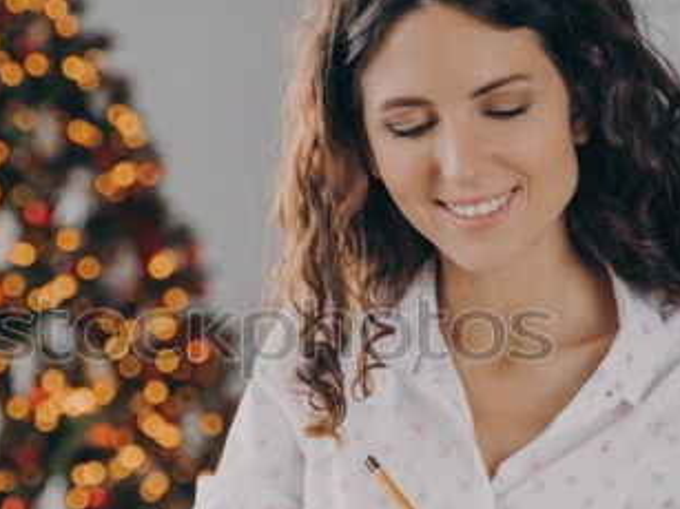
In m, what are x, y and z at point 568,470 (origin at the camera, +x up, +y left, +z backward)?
(-0.19, -0.20, -1.71)

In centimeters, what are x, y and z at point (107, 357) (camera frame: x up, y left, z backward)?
(-18, 41, -346)

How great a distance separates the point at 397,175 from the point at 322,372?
20cm

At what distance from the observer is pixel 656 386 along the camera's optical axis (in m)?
1.74

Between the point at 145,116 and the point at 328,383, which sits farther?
the point at 145,116

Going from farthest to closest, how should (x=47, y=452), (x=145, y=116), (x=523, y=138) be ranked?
(x=145, y=116) → (x=47, y=452) → (x=523, y=138)

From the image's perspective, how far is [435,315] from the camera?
6.09 feet

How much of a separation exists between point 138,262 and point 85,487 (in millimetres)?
426

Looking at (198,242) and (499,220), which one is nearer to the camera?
(499,220)

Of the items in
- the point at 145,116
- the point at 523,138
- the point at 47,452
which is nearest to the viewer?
the point at 523,138

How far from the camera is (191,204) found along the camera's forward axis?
161 inches

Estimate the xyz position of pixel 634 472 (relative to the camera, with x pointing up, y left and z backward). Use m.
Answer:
(-0.19, -0.25, -1.69)

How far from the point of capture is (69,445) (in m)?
3.41

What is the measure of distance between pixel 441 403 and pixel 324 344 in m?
0.13

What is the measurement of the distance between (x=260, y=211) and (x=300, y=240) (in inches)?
82.1

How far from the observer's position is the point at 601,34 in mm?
1856

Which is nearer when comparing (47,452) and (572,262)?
(572,262)

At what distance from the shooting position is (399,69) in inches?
69.7

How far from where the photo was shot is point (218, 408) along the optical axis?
3.58 metres

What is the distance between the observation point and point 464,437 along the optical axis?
177 cm

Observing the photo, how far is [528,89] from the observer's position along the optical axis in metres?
1.74

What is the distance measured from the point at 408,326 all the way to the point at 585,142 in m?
0.24

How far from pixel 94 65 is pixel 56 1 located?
0.44 ft
